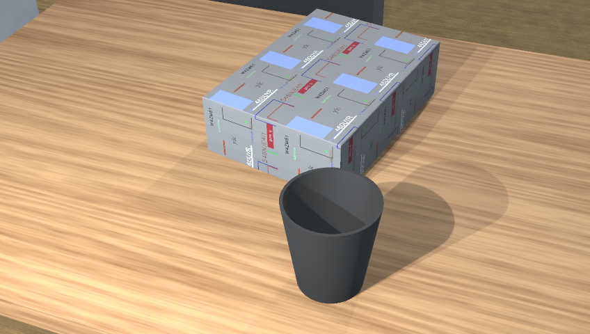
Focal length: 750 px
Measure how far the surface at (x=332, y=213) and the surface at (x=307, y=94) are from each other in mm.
167 millimetres.
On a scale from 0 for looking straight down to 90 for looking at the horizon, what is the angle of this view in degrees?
51 deg.
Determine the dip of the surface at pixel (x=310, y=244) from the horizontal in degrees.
82 deg.
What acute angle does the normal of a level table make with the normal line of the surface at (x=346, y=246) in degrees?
82 deg.
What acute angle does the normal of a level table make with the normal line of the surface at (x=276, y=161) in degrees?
90 deg.
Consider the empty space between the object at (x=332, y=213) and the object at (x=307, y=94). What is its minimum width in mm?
65 millimetres.
